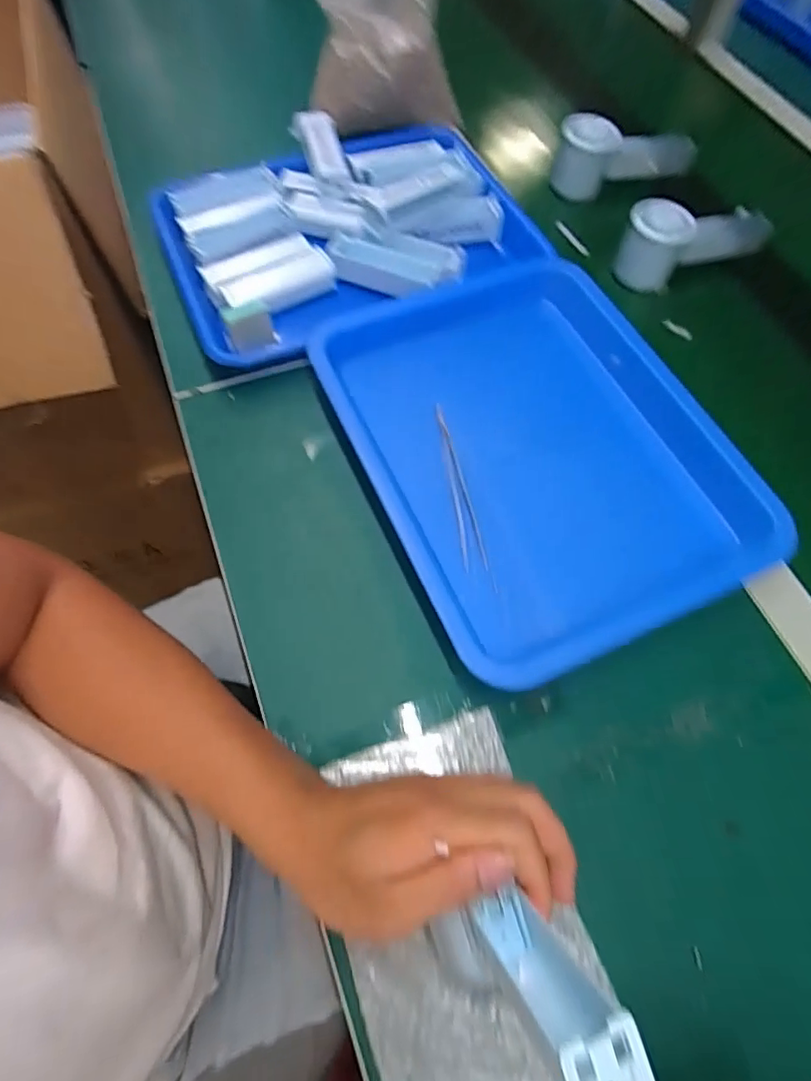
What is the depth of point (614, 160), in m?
0.56
